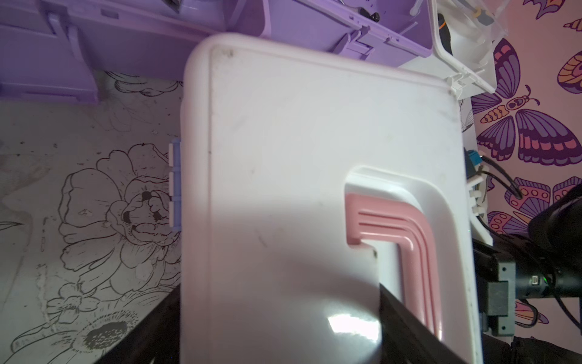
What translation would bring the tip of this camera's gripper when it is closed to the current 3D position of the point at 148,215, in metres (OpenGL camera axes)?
(-0.106, 0.023, -0.066)

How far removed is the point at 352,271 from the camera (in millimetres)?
79

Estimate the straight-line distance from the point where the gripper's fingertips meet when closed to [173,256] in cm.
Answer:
11.6

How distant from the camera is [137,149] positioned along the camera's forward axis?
16.2 centimetres

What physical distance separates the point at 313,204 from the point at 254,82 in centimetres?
4.8

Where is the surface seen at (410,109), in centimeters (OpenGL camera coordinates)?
(6.0, 3.0, -9.5)

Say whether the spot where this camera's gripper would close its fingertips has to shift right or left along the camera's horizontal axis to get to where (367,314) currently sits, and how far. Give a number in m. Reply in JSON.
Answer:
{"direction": "right", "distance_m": 0.033}

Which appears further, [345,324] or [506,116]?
[506,116]

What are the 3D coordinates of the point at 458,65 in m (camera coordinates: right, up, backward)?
(0.285, 0.170, -0.328)

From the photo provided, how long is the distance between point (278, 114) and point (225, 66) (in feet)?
0.079

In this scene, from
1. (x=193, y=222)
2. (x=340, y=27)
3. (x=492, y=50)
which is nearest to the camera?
(x=193, y=222)

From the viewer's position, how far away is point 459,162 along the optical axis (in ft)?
0.328

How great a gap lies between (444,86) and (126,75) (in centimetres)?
21.8

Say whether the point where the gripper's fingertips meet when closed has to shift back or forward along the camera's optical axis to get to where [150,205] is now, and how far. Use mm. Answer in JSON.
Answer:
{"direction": "forward", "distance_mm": 68}

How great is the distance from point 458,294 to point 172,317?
0.125 metres

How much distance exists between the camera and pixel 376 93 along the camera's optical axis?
0.297ft

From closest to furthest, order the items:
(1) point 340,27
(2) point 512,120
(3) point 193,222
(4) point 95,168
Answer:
(3) point 193,222 → (4) point 95,168 → (1) point 340,27 → (2) point 512,120

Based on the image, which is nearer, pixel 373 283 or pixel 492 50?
pixel 373 283

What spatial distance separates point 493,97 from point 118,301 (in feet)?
2.740

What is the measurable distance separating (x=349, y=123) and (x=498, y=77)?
28.79 inches

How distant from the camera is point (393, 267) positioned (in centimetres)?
9.3

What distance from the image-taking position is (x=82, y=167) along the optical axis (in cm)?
14.5

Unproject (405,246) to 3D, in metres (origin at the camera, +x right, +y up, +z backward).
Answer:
(0.055, -0.028, -0.090)

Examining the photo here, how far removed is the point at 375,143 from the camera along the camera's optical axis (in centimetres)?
8.8

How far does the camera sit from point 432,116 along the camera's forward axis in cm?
9.8

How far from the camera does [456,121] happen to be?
10.3 centimetres

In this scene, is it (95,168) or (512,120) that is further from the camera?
(512,120)
